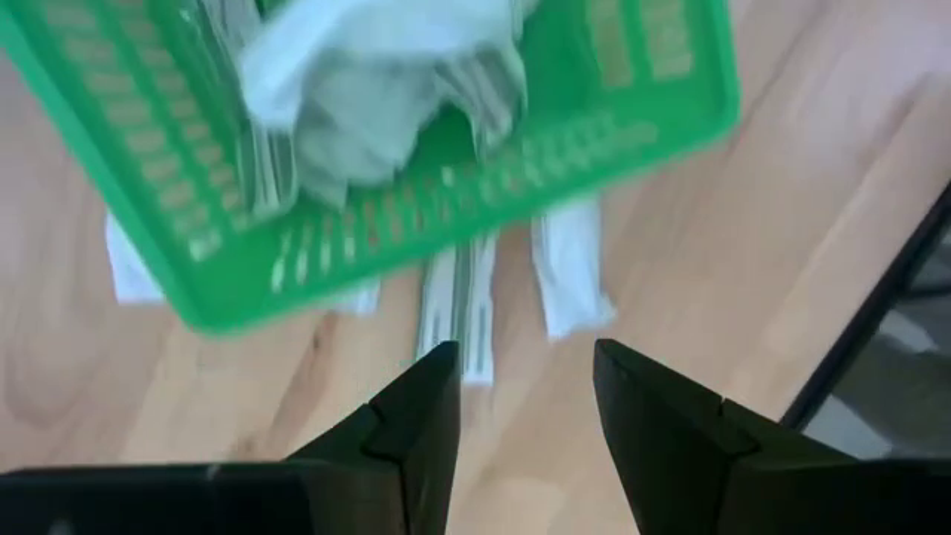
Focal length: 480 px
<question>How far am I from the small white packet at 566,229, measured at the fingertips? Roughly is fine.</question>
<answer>Approx. 8 cm</answer>
